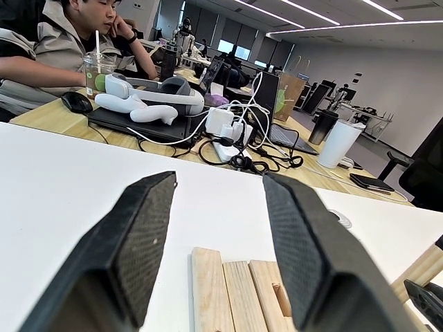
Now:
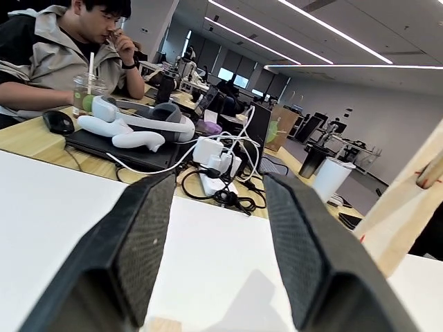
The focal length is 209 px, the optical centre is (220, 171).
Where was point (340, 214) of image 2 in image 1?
[351, 175]
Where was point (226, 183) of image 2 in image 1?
[240, 150]
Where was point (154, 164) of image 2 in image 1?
[171, 135]
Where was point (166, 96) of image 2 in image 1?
[170, 72]
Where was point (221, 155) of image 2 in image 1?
[233, 124]
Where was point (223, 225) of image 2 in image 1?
[242, 185]
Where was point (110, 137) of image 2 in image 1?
[127, 113]
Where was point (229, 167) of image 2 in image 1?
[241, 135]
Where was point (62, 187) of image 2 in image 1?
[96, 158]
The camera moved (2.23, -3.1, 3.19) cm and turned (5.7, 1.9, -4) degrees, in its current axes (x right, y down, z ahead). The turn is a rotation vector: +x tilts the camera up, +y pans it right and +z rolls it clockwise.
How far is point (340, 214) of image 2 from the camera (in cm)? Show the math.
Same point in image 1: (351, 175)
Lens distortion: small
Corrected for the turn = (351, 175) rotated by (-5.7, -1.9, 4) degrees = (341, 204)
Disparity in y = 204 - 214 = -10 px
Pixels from centre = 204 - 171 = 33 px
Depth = (focal length · move down - pixels from centre · move ahead) / disparity = (209 · (-3.1) - 33 · 3.19) / (-10) = (-647.9 - 105.27) / (-10) = -753.17 / (-10) = 75.3 cm
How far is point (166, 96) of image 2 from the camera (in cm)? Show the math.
Same point in image 1: (170, 72)
Lens distortion: small
Corrected for the turn = (170, 72) rotated by (-5.7, -1.9, 4) degrees = (171, 92)
Disparity in x = 171 - 166 = 5 px, too small to triangulate
Estimated depth ≈ 124.3 cm
